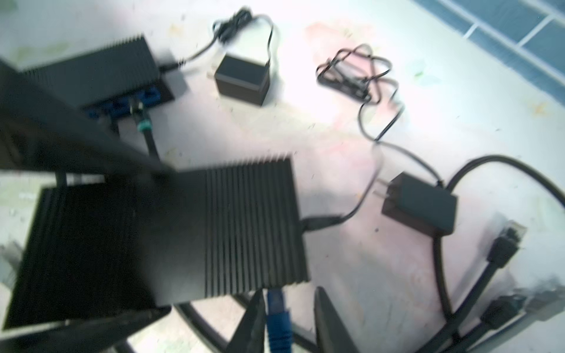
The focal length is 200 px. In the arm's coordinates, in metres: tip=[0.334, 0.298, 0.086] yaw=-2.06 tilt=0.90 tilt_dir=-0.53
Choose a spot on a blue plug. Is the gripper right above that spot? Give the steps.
Blue plug: at (276, 308)
Where the gripper would land: (284, 297)
Gap right in the picture ≈ -0.004 m
Gap up in the picture ≈ -0.005 m
Picture right, in the arm's axes = (cos(yaw), sin(yaw)) = (cos(-2.06), sin(-2.06)) = (-0.470, -0.883)
Picture up, in the arm's axes = (-sin(yaw), cos(yaw)) = (0.883, -0.470)
Move = gap right × picture right + gap up × picture up = -0.004 × (-0.470, -0.883) + (-0.005) × (0.883, -0.470) = (-0.003, 0.006) m
New position = tip + move = (0.334, 0.298) + (-0.003, 0.006) = (0.331, 0.304) m
Length of the move = √((-0.003)² + 0.006²) = 0.007 m
Lined up (within 0.02 m)? 0.007 < 0.02, so yes
